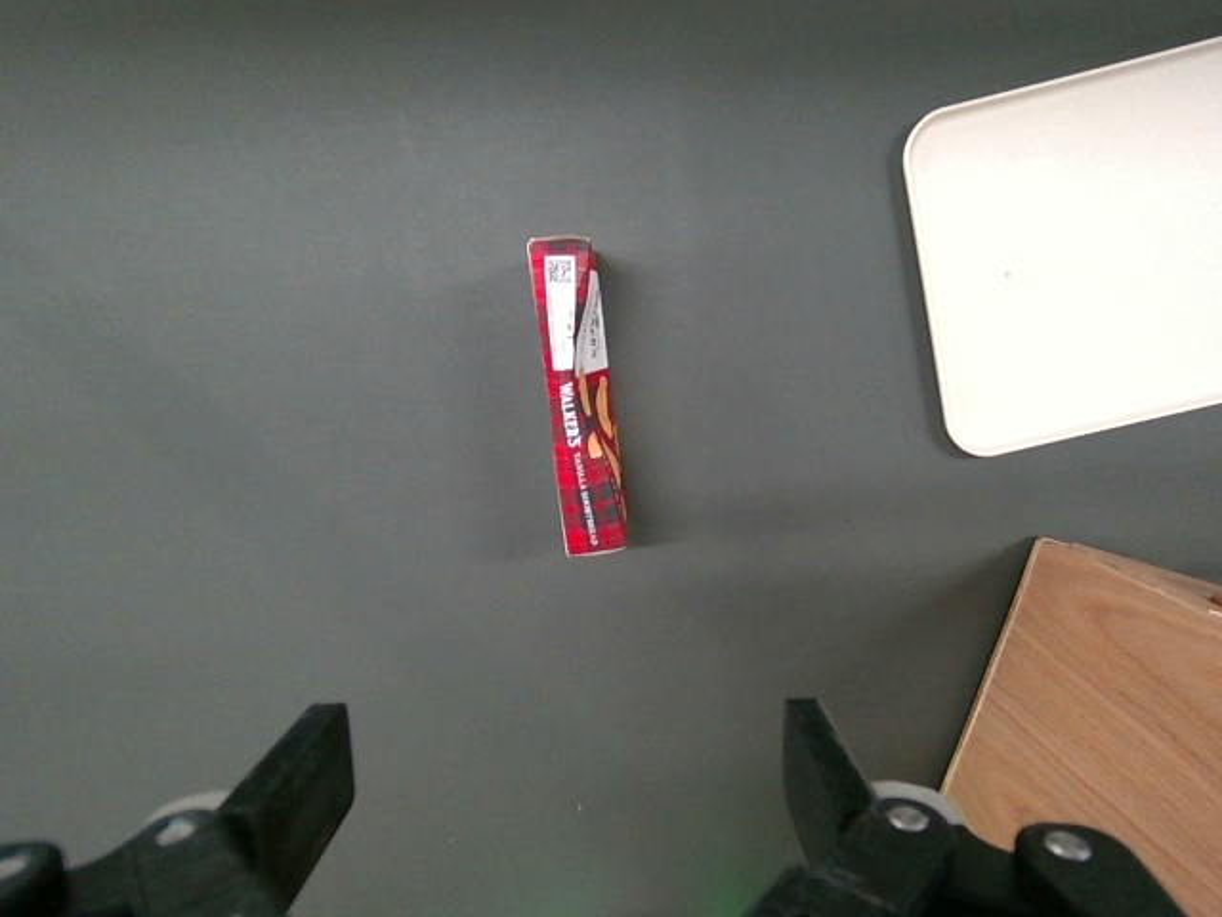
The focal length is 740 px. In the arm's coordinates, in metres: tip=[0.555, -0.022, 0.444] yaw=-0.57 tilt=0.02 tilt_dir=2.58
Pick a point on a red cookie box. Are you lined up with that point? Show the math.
Red cookie box: at (583, 394)
Spot straight below the gripper: (604, 462)
Offset right in the picture ≈ -0.014 m
Offset up in the picture ≈ 0.044 m
Picture right, in the arm's axes = (cos(yaw), sin(yaw)) = (cos(-0.57), sin(-0.57)) = (0.842, -0.540)
Picture up, in the arm's axes = (-sin(yaw), cos(yaw)) = (0.540, 0.842)
Move = offset right × picture right + offset up × picture up = -0.014 × (0.842, -0.540) + 0.044 × (0.540, 0.842) = (0.012, 0.045) m
Goal = tip + move = (0.555, -0.022) + (0.012, 0.045) = (0.567, 0.023) m
Length of the move = √(0.012² + 0.045²) = 0.047 m
Lined up (within 0.02 m)? 0.047 ≥ 0.02, so no
